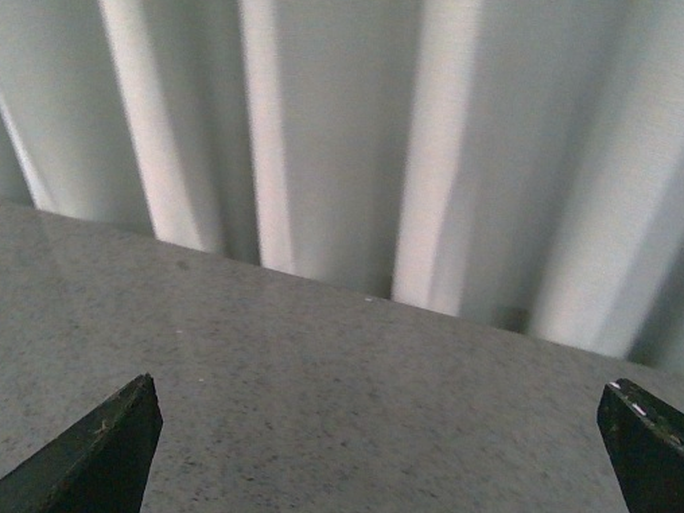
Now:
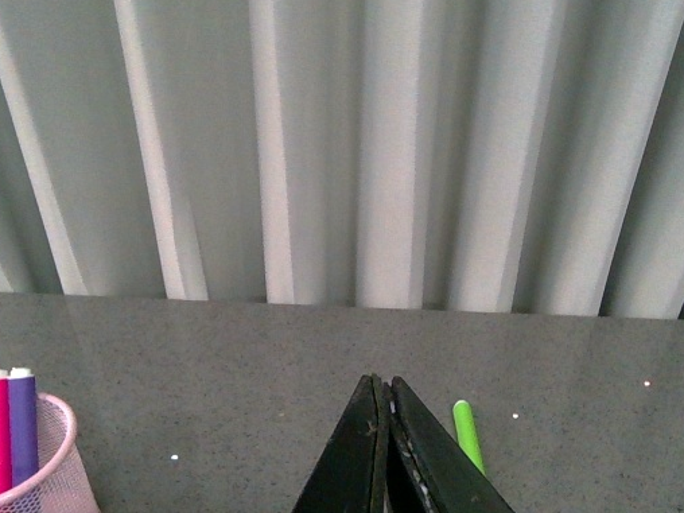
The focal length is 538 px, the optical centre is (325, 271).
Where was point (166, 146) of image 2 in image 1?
[476, 94]
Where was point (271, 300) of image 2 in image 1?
[550, 336]
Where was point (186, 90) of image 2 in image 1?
[533, 2]
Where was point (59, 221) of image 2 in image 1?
[282, 179]
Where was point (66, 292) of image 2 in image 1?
[267, 266]
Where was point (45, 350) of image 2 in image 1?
[243, 360]
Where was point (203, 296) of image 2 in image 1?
[452, 311]
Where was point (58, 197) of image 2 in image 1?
[288, 147]
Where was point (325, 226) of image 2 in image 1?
[680, 251]
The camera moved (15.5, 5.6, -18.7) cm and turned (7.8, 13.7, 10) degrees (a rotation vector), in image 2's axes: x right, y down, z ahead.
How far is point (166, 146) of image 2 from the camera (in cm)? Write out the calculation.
Same point in image 1: (476, 94)
Lens distortion: small
With the camera's turn undone = (476, 94) rotated by (-7.8, -13.7, -10) degrees = (317, 165)
Parallax in x = 317 - 166 = 151 px
Pixels from centre = 317 - 325 = -8 px
Depth = (focal length × move right - pixels from centre × move ahead) / parallax = (538 × 15.5 - (-8) × (-18.7)) / 151 = (8339 - 149.6) / 151 = 8189.4 / 151 = 54.2 cm
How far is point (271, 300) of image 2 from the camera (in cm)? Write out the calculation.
Same point in image 1: (550, 336)
Lens distortion: small
With the camera's turn undone = (550, 336) rotated by (-7.8, -13.7, -10) degrees = (427, 377)
Parallax in x = 427 - 271 = 156 px
Pixels from centre = 427 - 325 = 102 px
Depth = (focal length × move right - pixels from centre × move ahead) / parallax = (538 × 15.5 - 102 × (-18.7)) / 156 = (8339 - (-1907.4)) / 156 = 10246.4 / 156 = 65.7 cm
